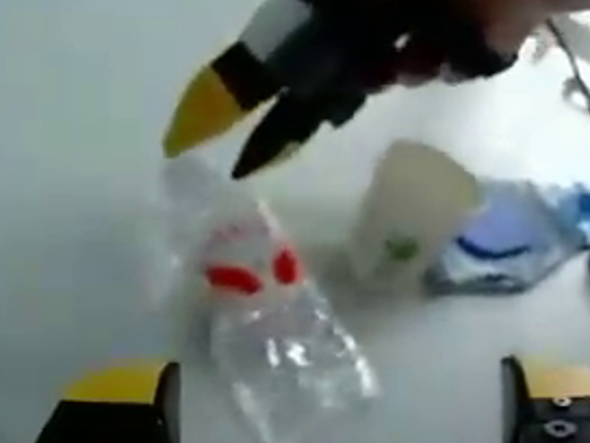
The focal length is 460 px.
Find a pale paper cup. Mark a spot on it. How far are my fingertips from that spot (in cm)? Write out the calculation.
Where the fingertips would meet: pixel (318, 346), depth ≈ 12.4 cm
Pale paper cup: pixel (421, 198), depth ≈ 24.6 cm
Ahead = object depth − fingertip depth = 24.6 − 12.4 = 12.2 cm
Right of the fingertips ≈ 5.4 cm
Down from the fingertips ≈ -3.4 cm
Distance = √(ahead² + right² + down²) = √(12.2² + 5.4² + (-3.4)²) = 13.8 cm
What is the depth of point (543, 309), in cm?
33.6
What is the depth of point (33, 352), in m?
0.170
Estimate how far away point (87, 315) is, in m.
0.199
